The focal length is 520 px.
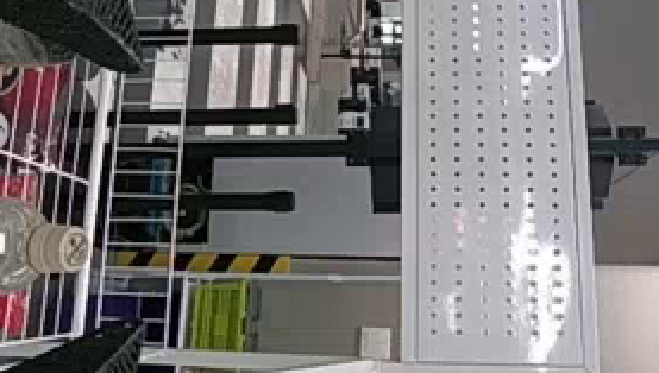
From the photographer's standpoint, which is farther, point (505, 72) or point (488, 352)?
point (505, 72)

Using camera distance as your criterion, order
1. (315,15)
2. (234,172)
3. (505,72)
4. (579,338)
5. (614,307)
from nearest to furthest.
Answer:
1. (579,338)
2. (505,72)
3. (614,307)
4. (234,172)
5. (315,15)

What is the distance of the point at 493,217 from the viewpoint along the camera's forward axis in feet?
1.716

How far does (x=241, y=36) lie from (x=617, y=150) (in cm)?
104.4

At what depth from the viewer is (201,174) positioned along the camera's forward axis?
2.379m

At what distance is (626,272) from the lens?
2008 millimetres

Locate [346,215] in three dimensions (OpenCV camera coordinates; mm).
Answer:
(73, 124, 2245)

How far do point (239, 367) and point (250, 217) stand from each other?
1798 mm

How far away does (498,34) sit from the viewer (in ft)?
1.847

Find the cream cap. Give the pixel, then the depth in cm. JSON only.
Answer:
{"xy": [58, 250], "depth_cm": 32.3}

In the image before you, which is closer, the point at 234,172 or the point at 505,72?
the point at 505,72

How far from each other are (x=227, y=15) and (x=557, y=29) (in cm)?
339.6

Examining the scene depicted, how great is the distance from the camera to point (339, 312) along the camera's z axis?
2.120 metres

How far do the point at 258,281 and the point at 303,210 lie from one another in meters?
0.362

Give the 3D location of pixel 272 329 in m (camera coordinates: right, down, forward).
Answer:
(-0.236, 0.592, 2.143)

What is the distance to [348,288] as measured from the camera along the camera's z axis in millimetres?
2137

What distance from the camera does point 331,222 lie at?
2.244 m

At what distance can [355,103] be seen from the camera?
8.927 m
